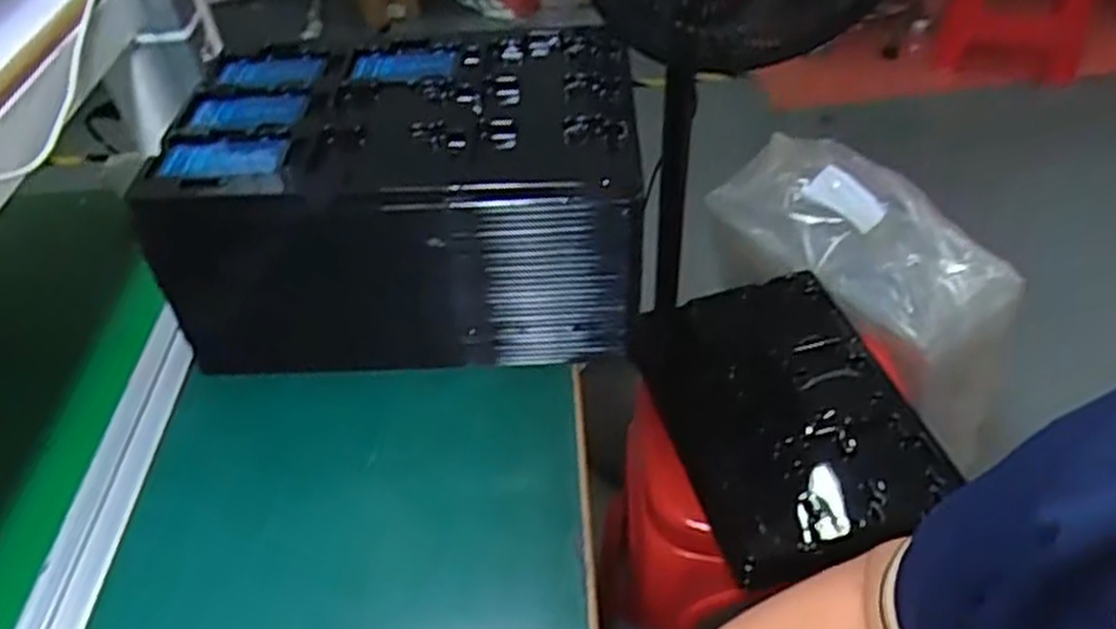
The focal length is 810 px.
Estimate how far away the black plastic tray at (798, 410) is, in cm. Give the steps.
Edge pixels: (731, 288), (853, 558)
True size ≈ 30.4 cm
Apparent size = √((853 − 731)² + (558 − 288)²) = 296 px
Distance = focal length × true size / apparent size = 810 × 30.4 / 296 = 83.2 cm
